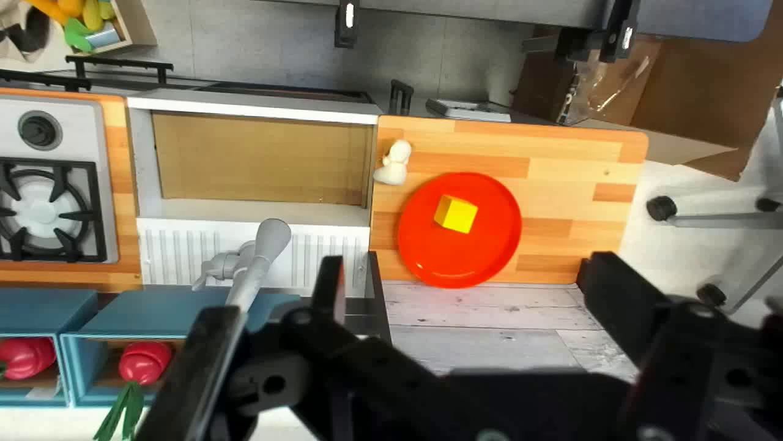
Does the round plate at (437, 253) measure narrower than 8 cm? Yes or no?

No.

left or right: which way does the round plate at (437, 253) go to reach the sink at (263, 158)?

Left.

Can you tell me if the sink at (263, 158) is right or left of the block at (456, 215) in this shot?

Left.

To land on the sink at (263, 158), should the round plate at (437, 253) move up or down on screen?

Up.

